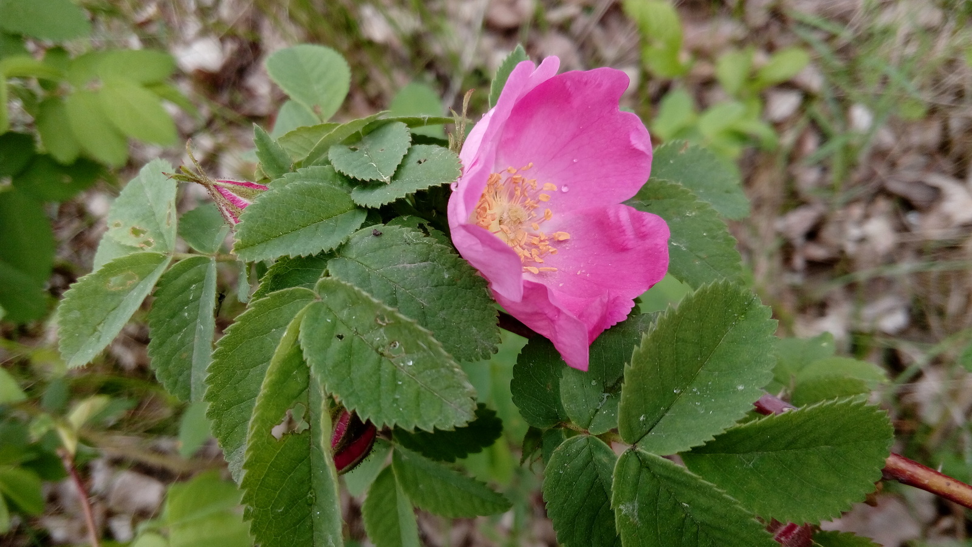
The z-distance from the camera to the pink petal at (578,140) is 9.8 centimeters.
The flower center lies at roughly 10.7 centimeters from the camera.
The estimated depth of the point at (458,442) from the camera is 10.8 centimeters.
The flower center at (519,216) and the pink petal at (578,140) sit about 1.6 centimeters from each other.
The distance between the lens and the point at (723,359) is 8.2 centimeters.
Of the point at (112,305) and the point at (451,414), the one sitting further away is the point at (112,305).
